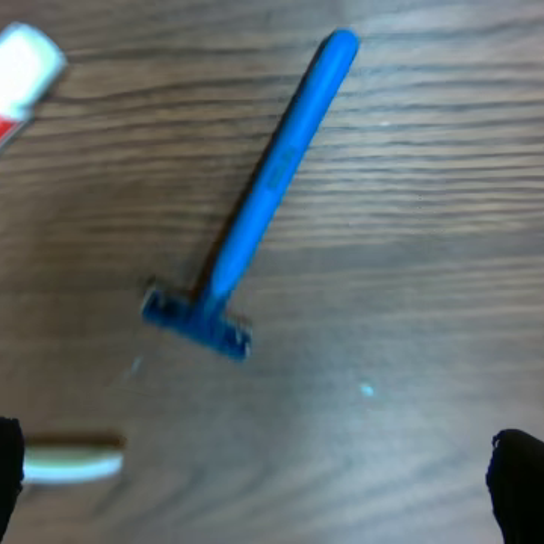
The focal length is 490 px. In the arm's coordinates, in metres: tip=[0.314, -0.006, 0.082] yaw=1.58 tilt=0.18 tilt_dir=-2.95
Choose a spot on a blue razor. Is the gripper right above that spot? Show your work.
Blue razor: at (197, 319)
Spot straight below the gripper: (260, 296)
Offset right in the image ≈ -0.022 m
Offset up in the image ≈ -0.004 m
Image right, in the arm's axes = (cos(yaw), sin(yaw)) = (cos(1.58), sin(1.58)) = (-0.009, 1.000)
Image up, in the arm's axes = (-sin(yaw), cos(yaw)) = (-1.000, -0.009)
Move = offset right × image right + offset up × image up = -0.022 × (-0.009, 1.000) + (-0.004) × (-1.000, -0.009) = (0.004, -0.022) m
Goal = tip + move = (0.314, -0.006) + (0.004, -0.022) = (0.318, -0.028) m
Distance to move = √(0.004² + (-0.022)²) = 0.022 m
Lined up (within 0.02 m)? 0.022 ≥ 0.02, so no
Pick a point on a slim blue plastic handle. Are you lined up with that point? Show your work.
Slim blue plastic handle: at (324, 77)
Spot straight below the gripper: (260, 296)
Offset right in the image ≈ 0.019 m
Offset up in the image ≈ 0.075 m
Image right, in the arm's axes = (cos(yaw), sin(yaw)) = (cos(1.58), sin(1.58)) = (-0.009, 1.000)
Image up, in the arm's axes = (-sin(yaw), cos(yaw)) = (-1.000, -0.009)
Move = offset right × image right + offset up × image up = 0.019 × (-0.009, 1.000) + 0.075 × (-1.000, -0.009) = (-0.075, 0.018) m
Goal = tip + move = (0.314, -0.006) + (-0.075, 0.018) = (0.239, 0.012) m
Distance to move = √((-0.075)² + 0.018²) = 0.077 m
Lined up (within 0.02 m)? 0.077 ≥ 0.02, so no
